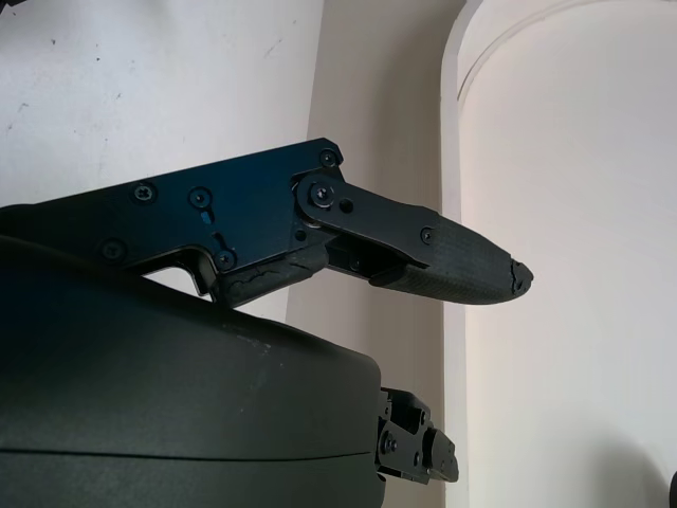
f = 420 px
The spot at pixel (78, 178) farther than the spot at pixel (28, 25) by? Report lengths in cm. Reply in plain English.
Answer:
4.4 centimeters behind.
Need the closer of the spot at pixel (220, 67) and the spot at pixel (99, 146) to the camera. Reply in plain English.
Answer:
the spot at pixel (99, 146)
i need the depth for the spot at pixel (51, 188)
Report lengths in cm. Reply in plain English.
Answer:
Roughly 26.7 centimeters from the viewpoint.
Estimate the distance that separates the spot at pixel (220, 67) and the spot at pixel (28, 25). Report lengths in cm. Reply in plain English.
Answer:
roughly 27.0 centimeters
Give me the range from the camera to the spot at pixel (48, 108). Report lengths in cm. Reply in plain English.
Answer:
It's about 26.2 centimeters away.
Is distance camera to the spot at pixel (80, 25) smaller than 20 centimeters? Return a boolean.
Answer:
false
